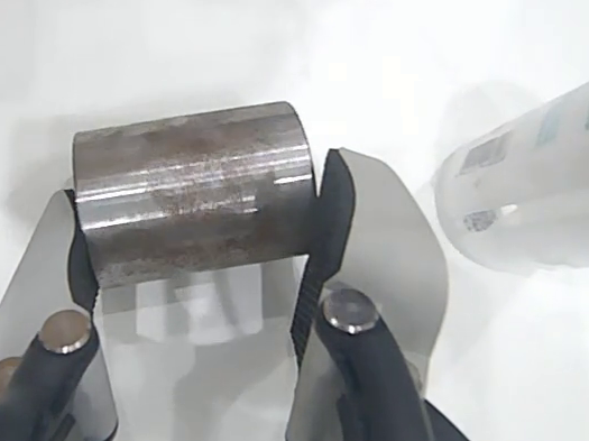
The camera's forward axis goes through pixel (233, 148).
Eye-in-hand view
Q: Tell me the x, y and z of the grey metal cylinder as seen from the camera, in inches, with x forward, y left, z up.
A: (4.3, 0.3, -0.2)
